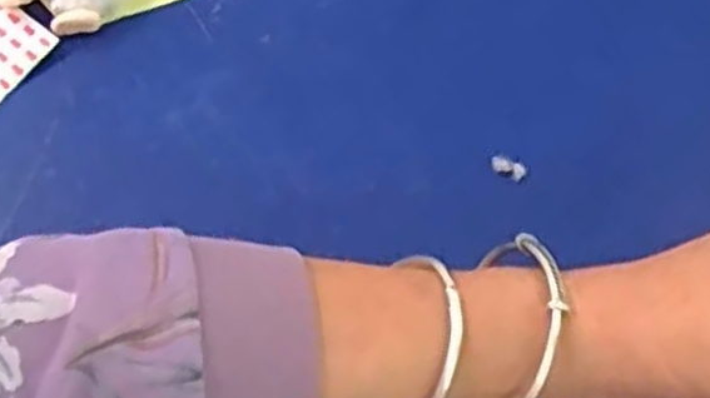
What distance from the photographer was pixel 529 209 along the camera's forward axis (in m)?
0.418

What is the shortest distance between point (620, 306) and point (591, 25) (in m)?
0.174

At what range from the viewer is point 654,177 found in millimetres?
428

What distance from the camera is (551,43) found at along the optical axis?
461 millimetres

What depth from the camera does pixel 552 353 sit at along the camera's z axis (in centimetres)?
33.6

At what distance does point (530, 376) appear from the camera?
0.338 metres

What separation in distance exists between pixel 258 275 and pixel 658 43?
0.233 m

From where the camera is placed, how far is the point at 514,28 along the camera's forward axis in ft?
1.520

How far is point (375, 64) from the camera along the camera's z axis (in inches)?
17.72

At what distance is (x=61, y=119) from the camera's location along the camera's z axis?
1.416 ft

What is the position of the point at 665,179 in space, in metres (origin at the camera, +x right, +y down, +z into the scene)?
(0.129, -0.009, 0.427)

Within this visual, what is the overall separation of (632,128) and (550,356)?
0.144 metres

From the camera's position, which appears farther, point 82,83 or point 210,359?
point 82,83

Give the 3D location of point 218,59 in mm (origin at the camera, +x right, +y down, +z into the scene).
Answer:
(-64, -65, 447)

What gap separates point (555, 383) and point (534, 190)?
105mm

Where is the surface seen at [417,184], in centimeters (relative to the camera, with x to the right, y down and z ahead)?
(2.6, -0.7, 42.5)

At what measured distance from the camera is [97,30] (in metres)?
0.446

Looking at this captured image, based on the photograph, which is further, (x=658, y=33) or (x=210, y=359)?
(x=658, y=33)

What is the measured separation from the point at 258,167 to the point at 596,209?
143 millimetres

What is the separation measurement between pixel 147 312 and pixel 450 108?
18.5 cm
